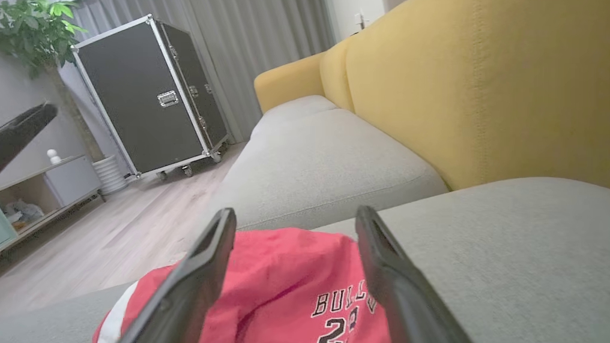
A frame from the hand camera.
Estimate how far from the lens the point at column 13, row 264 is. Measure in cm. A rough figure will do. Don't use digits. one hundred eighty-two centimetres
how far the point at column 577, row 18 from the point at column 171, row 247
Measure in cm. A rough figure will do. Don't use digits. one hundred fifty-two centimetres
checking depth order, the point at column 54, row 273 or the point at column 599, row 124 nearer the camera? the point at column 599, row 124
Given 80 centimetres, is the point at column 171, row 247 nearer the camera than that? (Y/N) N
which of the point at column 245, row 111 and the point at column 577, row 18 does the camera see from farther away the point at column 245, row 111
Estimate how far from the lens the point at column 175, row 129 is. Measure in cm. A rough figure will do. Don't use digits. two hundred fifty-two centimetres
